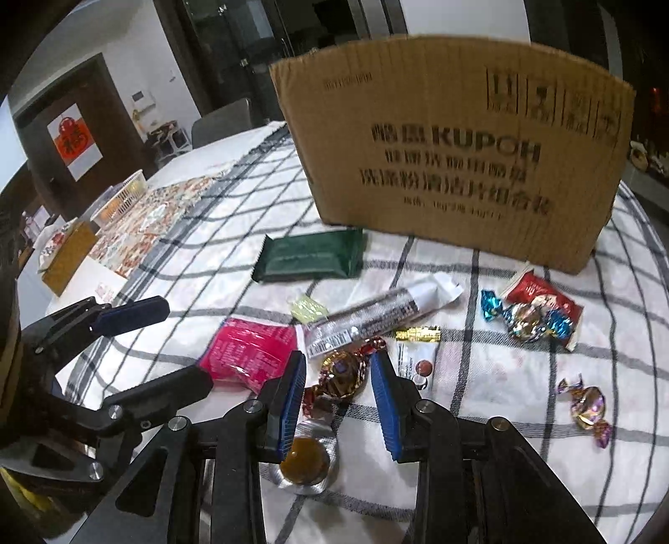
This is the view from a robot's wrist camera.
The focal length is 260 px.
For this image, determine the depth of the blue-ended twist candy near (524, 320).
The blue-ended twist candy near (524, 320) sits 0.119 m from the camera.
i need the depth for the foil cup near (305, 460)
From the viewpoint of this photo, the foil cup near (305, 460) is 0.109 m away.
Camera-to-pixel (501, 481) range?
Relative to the camera, pixel (501, 481) sits at a depth of 0.043 m.
